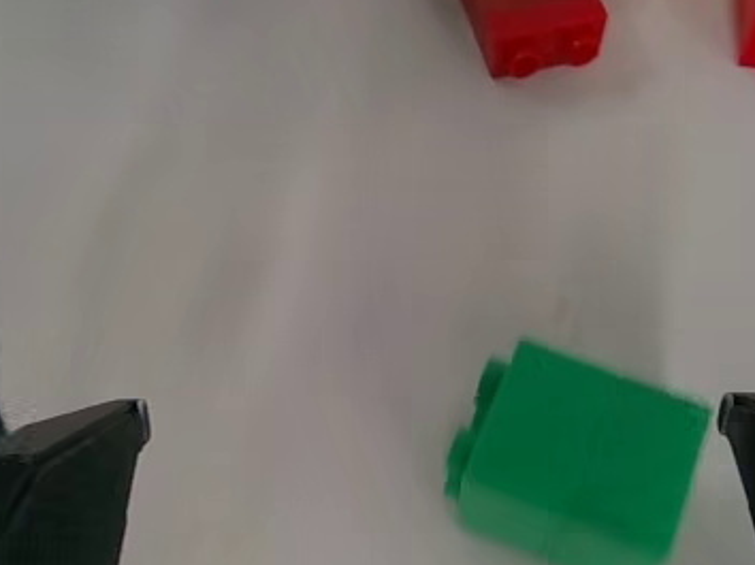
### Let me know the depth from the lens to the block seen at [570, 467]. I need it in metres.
Estimated at 0.150 metres.

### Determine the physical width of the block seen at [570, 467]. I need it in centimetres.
4.0 centimetres, roughly.

